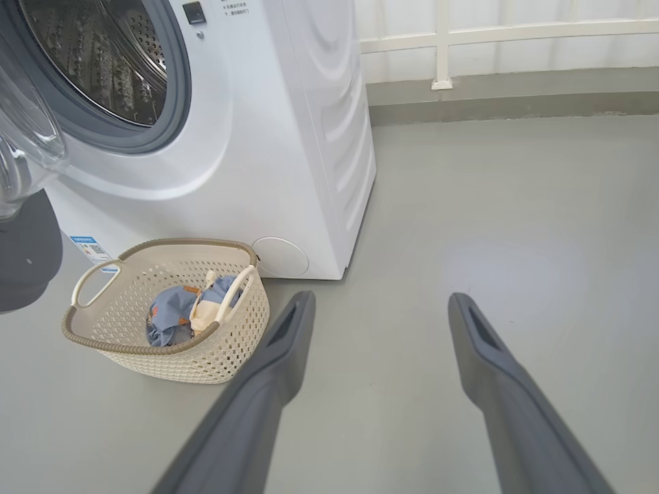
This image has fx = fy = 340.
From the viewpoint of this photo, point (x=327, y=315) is 60.8 cm away.
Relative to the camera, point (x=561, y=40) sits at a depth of 102.4 cm.
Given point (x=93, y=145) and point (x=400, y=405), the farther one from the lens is point (x=93, y=145).
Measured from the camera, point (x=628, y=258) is 53.9 cm away.
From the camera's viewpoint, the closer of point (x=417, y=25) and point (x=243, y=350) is point (x=243, y=350).
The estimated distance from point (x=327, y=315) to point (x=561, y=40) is 118.6 cm.
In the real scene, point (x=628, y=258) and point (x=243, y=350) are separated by 67.5 cm, point to point.
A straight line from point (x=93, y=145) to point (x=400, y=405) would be 62.1 cm long.
